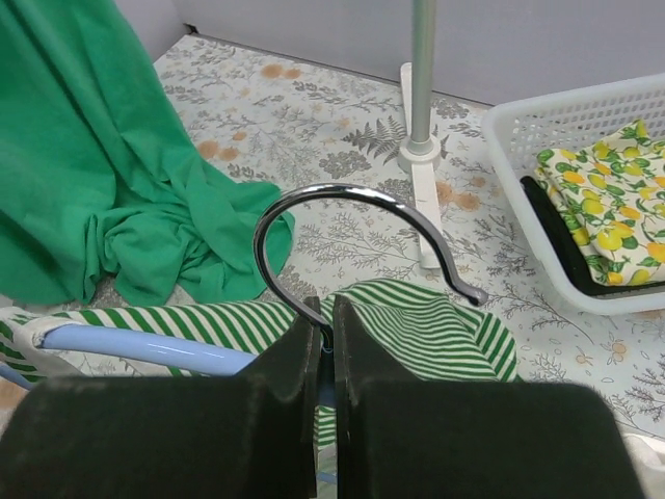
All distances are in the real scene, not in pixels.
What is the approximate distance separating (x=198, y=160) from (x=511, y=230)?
431 millimetres

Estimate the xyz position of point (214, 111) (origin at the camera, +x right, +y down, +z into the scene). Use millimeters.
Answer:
(-198, -239, 682)

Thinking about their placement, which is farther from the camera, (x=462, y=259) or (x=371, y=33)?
(x=371, y=33)

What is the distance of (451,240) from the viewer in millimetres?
510

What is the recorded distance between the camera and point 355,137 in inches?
24.26

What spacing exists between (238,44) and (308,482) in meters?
0.86

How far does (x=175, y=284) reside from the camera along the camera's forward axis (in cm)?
51.6

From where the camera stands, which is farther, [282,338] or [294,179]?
[294,179]

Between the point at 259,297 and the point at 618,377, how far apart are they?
1.295ft

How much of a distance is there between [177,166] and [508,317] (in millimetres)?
461

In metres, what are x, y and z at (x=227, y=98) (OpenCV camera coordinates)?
(-0.182, -0.268, 0.698)

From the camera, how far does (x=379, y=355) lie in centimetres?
9.1

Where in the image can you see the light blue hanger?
(157,348)

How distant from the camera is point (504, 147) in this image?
487mm

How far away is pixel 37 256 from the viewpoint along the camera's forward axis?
46.8 cm

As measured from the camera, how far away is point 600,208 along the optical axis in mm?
427

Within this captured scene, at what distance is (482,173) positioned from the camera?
0.56 metres

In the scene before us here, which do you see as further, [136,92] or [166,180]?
[166,180]
